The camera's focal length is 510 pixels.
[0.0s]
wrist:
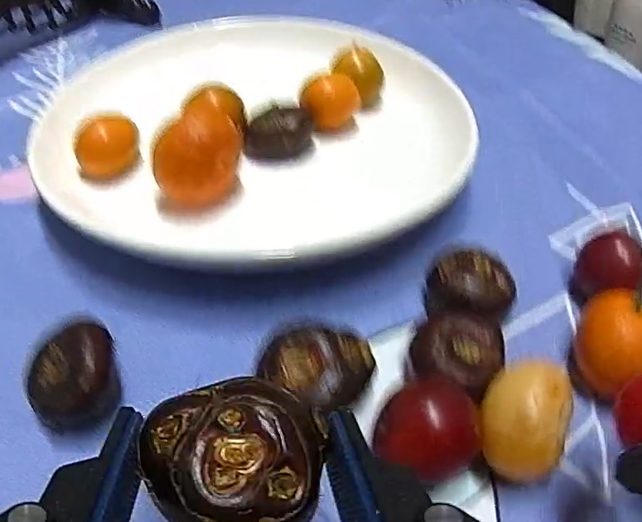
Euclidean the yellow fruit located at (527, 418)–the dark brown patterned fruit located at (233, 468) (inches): 4.2
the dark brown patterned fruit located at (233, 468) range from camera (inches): 3.8
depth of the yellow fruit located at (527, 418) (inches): 6.1
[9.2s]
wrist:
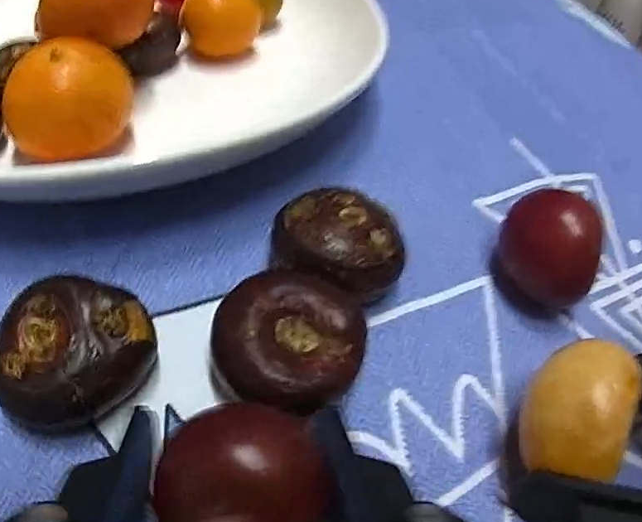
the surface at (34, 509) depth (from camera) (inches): 2.7
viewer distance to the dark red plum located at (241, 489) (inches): 3.4
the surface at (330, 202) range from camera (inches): 6.0
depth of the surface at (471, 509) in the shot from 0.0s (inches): 6.4
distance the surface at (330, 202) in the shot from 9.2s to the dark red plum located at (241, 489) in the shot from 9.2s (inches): 3.6
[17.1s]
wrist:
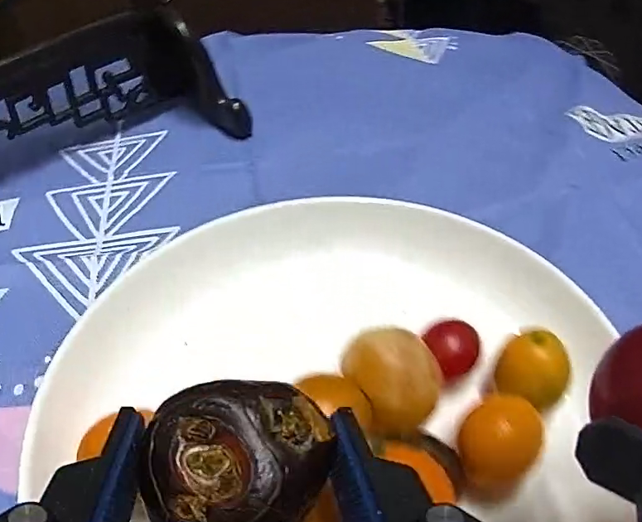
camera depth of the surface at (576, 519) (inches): 6.7
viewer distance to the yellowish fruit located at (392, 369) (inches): 7.0
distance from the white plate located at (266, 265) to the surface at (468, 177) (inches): 6.5
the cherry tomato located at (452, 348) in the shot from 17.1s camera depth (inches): 8.0
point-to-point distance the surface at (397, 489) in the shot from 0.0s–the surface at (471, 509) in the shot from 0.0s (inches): 3.9
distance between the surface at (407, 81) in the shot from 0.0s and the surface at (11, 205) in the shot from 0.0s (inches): 10.4
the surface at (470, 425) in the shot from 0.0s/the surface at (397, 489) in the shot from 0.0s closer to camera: surface at (397, 489) in the shot from 0.0s
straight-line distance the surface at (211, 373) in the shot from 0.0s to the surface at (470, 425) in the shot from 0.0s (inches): 4.0
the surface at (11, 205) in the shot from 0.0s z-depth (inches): 10.2
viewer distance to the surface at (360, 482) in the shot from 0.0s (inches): 3.5
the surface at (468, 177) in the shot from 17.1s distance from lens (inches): 13.2
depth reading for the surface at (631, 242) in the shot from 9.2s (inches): 7.9
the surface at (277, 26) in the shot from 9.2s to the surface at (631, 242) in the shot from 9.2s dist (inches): 8.0
